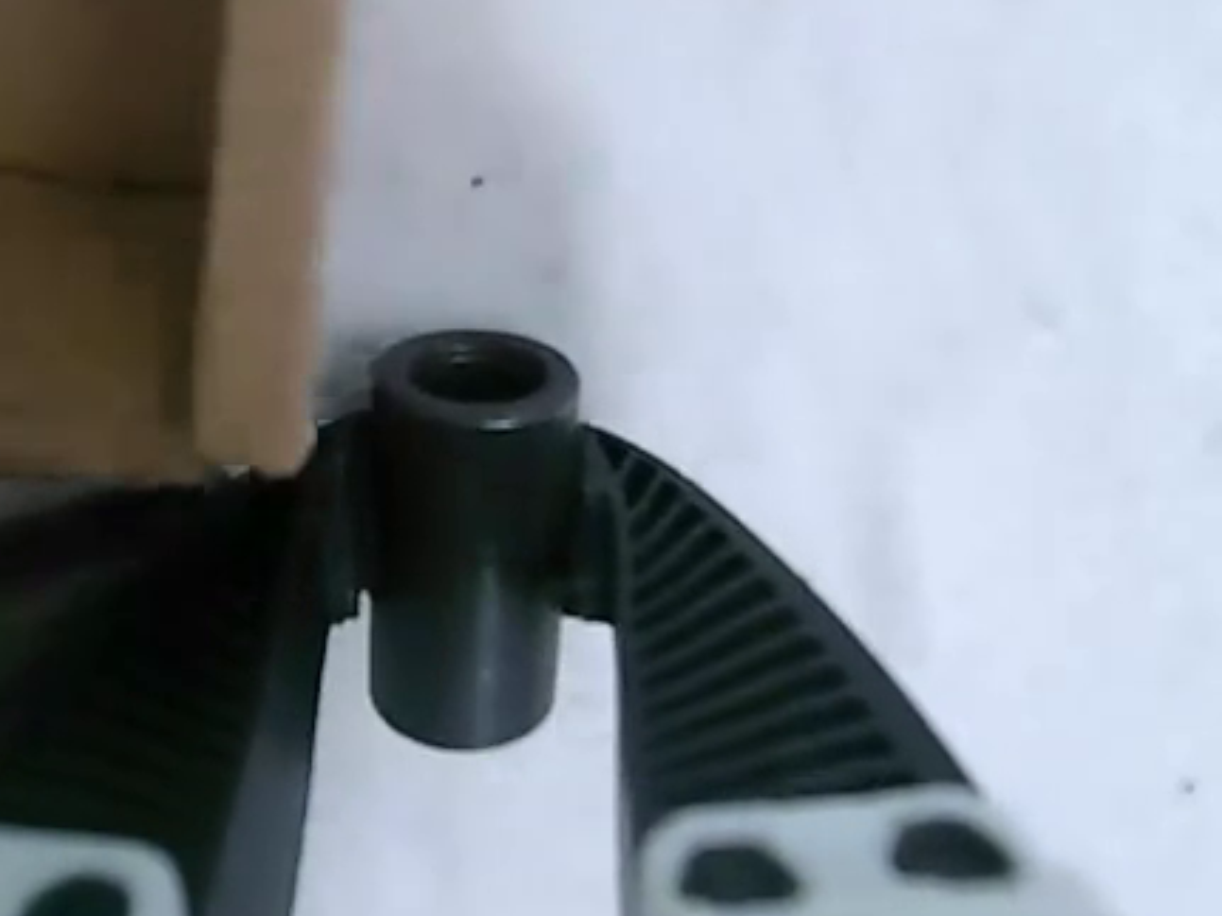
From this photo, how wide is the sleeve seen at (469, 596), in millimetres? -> 19 mm.
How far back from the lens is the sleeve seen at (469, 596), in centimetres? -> 12.2 cm.
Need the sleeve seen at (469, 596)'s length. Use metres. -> 0.042 m.
